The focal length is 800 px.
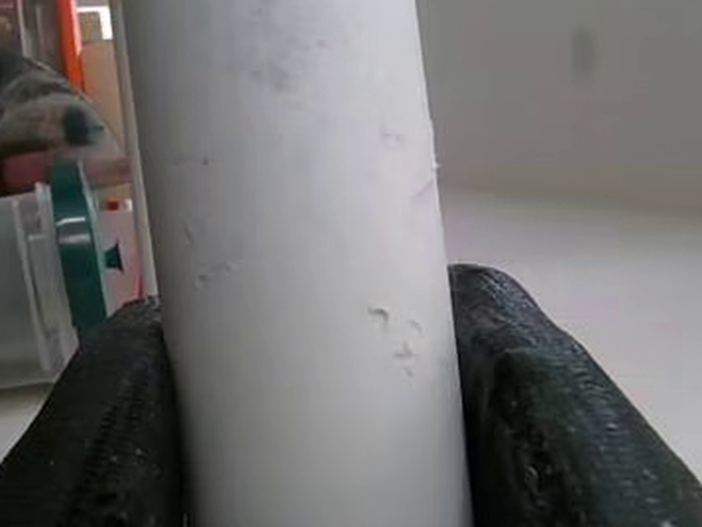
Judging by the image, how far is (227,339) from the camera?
71 mm

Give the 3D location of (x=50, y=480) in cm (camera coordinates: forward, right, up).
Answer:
(6.0, -2.3, -1.7)

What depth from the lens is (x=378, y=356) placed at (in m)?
0.071

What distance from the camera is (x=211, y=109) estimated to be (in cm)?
6.8

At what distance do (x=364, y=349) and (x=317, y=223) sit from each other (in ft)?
0.038

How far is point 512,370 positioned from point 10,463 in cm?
4.2

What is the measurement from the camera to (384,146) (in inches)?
2.75

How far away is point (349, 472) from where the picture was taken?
0.233ft

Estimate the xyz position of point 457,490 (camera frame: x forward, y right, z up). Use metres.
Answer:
(0.073, 0.009, -0.020)

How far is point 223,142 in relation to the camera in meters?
0.068

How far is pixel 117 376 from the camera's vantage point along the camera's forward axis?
7.0cm

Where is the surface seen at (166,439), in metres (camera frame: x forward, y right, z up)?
(0.071, -0.017, -0.016)

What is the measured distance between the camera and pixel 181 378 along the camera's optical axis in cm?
7.4

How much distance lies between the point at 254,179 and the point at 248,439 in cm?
2.3

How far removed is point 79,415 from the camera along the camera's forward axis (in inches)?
2.57

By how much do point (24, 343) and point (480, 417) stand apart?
965 mm
